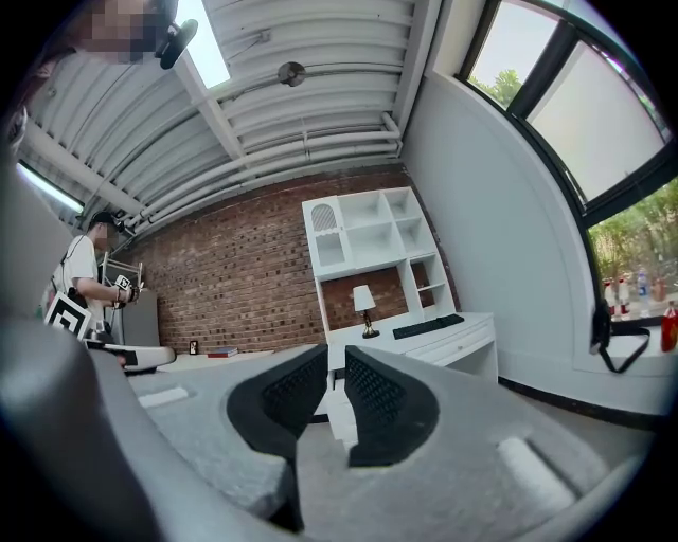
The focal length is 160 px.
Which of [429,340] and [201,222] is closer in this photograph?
[429,340]

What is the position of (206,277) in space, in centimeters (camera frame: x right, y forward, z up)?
(-143.6, 147.2, -8.6)

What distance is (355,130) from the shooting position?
1.545 m

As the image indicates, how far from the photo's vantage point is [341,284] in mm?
1431

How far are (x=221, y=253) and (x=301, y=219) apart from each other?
0.956 metres

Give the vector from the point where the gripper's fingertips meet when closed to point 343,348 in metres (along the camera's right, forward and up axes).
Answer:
(0.054, 0.848, -0.450)

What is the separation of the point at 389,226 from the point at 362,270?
43.9 centimetres

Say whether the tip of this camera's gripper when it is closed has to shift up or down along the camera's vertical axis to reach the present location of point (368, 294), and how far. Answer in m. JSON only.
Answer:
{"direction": "down", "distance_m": 0.129}

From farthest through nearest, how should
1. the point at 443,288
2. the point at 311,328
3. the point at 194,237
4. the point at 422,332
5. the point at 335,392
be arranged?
the point at 194,237 → the point at 311,328 → the point at 443,288 → the point at 422,332 → the point at 335,392

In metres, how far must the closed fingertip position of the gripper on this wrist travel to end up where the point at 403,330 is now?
0.979

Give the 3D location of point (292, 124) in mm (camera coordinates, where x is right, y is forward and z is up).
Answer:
(-483, 1375, 1622)

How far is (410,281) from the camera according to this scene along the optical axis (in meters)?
1.160

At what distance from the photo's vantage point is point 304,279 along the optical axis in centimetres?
145.1

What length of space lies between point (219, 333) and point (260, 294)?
617 mm

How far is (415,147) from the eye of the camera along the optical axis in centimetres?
138.7

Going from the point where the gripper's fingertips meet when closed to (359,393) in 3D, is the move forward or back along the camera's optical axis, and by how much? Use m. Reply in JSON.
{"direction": "back", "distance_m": 0.020}

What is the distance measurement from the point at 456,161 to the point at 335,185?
1.209m

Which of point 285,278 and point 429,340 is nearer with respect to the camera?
point 429,340

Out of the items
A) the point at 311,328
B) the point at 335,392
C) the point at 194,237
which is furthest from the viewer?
the point at 194,237

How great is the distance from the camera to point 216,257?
151.9cm

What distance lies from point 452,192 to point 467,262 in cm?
61.7

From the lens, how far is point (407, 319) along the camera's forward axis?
1.253 m

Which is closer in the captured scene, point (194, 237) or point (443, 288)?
point (443, 288)

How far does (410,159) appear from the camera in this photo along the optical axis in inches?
61.38

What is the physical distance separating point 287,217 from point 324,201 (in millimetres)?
536

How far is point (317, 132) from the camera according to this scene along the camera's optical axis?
1489mm

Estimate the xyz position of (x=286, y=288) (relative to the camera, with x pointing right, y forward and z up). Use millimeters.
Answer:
(-463, 1436, -171)
